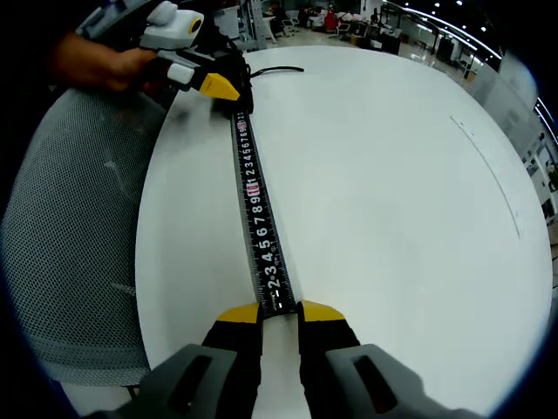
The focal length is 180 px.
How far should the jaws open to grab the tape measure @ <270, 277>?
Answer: about 25 millimeters
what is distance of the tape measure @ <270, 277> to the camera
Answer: about 122 millimeters
